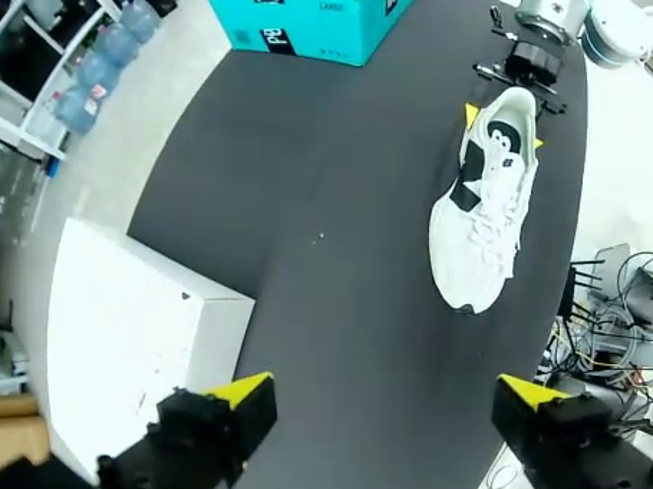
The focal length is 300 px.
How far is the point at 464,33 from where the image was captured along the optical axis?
43.7 cm

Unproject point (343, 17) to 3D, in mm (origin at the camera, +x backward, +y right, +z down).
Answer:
(-344, 7, -326)

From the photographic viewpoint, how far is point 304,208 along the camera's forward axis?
414 millimetres

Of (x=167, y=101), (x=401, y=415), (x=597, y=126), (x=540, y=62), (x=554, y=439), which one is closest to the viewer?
(x=554, y=439)

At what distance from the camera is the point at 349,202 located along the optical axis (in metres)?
0.41

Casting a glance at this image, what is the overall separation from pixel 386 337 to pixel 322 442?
178mm

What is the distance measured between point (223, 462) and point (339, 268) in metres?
0.33

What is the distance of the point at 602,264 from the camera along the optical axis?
2.555 feet

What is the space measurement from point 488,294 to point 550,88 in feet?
1.00

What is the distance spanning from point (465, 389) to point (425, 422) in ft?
0.23

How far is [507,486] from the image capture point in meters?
0.86

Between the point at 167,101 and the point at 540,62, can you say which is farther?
the point at 167,101

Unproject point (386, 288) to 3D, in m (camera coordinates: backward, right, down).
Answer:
(-0.377, 0.076, 0.056)

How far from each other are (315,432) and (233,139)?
45.7cm

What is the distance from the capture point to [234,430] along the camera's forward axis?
7.0 cm

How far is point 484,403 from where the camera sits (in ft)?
1.07

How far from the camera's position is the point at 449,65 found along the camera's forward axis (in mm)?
425

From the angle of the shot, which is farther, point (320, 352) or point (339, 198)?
point (339, 198)

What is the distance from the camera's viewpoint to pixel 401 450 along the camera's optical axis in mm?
334

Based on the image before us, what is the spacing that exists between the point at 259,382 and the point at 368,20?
474mm

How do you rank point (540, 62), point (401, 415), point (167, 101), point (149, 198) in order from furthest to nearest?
point (167, 101)
point (149, 198)
point (401, 415)
point (540, 62)

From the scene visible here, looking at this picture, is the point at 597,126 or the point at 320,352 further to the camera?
the point at 597,126

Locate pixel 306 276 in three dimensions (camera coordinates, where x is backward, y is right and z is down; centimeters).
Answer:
(-39.7, -2.7, 4.1)
